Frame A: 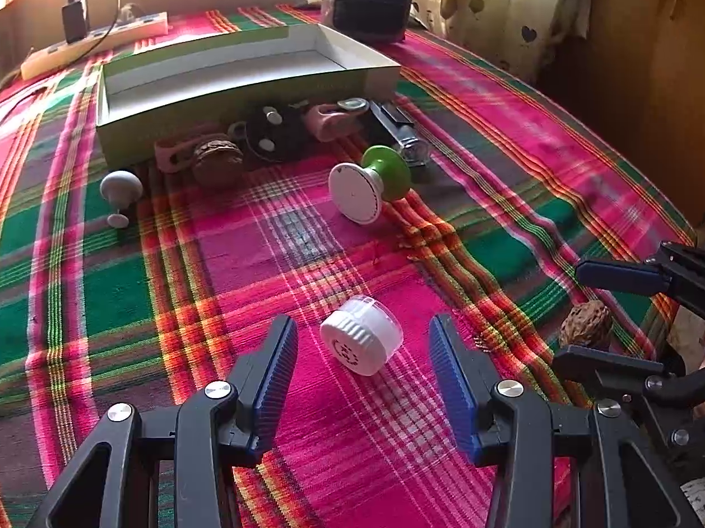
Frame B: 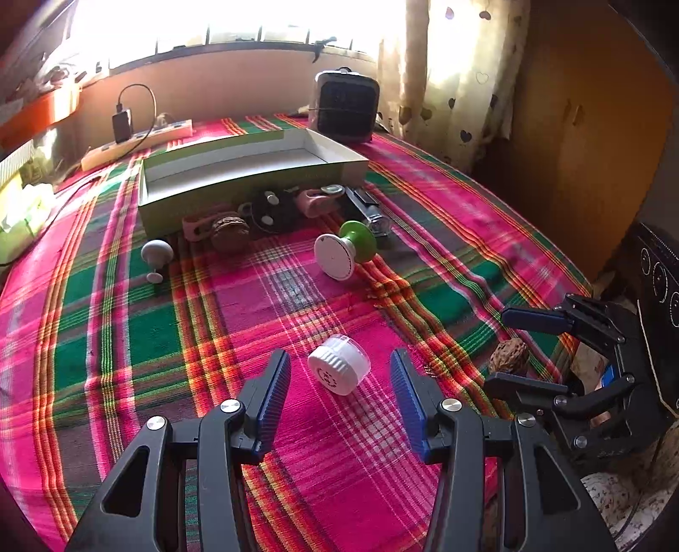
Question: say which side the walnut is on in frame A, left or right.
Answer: right

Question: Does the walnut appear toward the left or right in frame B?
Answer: right

